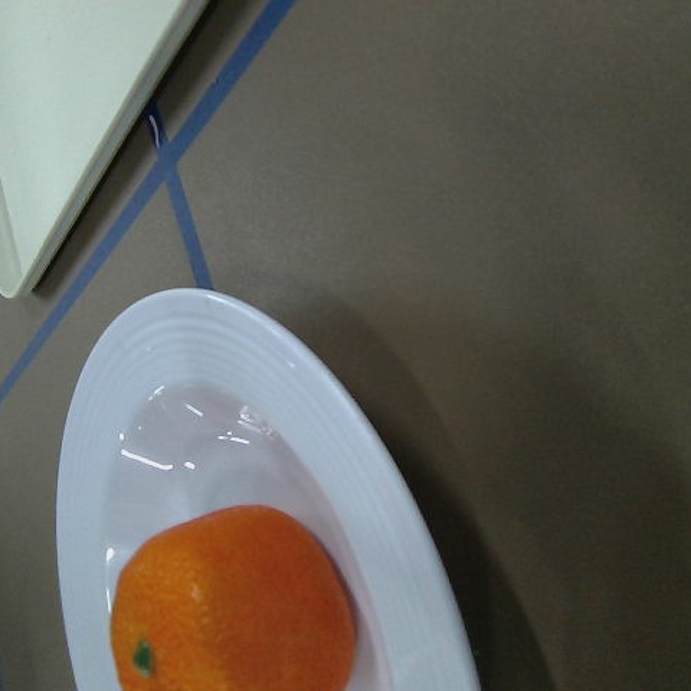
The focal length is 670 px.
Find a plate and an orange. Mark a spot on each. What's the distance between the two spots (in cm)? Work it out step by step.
Plate: at (205, 411), depth: about 22.7 cm
Orange: at (233, 603), depth: about 17.2 cm
Offset in the image plane: about 4.7 cm
Depth offset = 22.7 - 17.2 = 5.5 cm
Total distance = sqrt(offset in the image plane^2 + depth offset^2) = sqrt(4.7^2 + 5.5^2) = 7.2 cm
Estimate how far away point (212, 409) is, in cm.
22.5
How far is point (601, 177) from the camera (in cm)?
14.2
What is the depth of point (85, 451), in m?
0.271
